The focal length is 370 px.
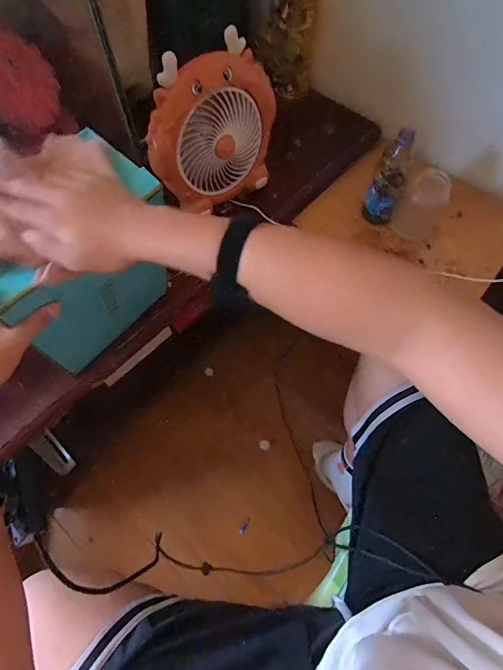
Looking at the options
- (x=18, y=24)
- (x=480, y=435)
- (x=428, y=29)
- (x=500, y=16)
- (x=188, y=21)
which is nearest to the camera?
(x=480, y=435)

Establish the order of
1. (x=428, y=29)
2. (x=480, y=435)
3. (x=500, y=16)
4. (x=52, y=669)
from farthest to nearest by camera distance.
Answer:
(x=428, y=29) → (x=500, y=16) → (x=52, y=669) → (x=480, y=435)

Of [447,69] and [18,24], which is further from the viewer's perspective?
[447,69]

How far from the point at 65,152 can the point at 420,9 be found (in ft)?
2.330

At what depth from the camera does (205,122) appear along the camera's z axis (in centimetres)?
63.2

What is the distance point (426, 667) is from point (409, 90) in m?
0.980

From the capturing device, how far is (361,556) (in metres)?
0.501

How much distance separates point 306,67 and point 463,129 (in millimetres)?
380

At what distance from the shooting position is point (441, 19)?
0.661m

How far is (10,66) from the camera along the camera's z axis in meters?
0.624

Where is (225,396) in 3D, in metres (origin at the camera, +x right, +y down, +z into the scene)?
(-0.078, 0.186, 1.126)

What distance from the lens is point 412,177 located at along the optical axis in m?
0.692

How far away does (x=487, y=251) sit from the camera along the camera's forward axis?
31.70 inches

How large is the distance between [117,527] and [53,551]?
0.504 feet

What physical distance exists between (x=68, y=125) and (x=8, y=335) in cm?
55.7

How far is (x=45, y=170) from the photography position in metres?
0.393

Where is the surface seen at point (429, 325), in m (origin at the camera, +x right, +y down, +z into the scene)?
(0.124, -0.006, 0.262)

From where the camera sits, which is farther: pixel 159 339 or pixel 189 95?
pixel 159 339

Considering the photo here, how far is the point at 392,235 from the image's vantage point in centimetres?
78.7

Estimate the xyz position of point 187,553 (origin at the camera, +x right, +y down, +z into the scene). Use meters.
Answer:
(-0.168, 0.574, 0.984)

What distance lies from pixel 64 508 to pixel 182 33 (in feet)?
4.062

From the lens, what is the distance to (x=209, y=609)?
0.485 metres

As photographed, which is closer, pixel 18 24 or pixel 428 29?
pixel 18 24
